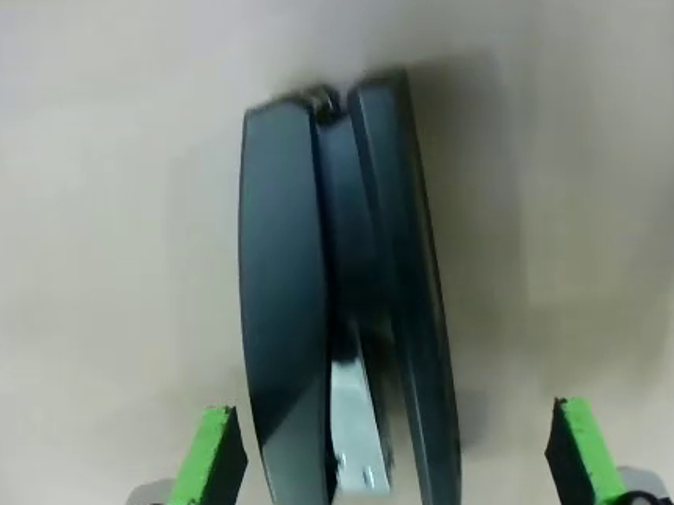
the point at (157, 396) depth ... 0.178 meters
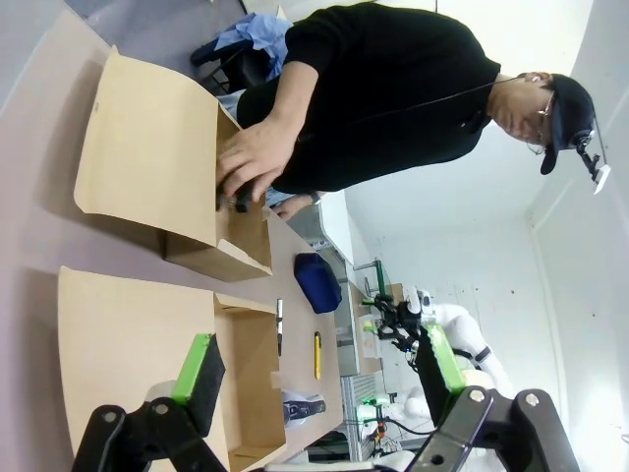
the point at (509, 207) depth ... 3.581 meters
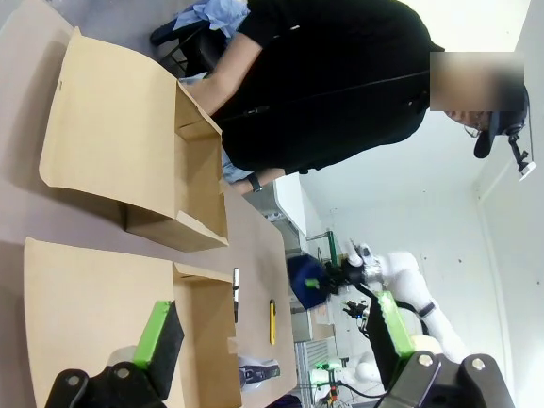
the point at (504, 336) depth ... 2.724 meters
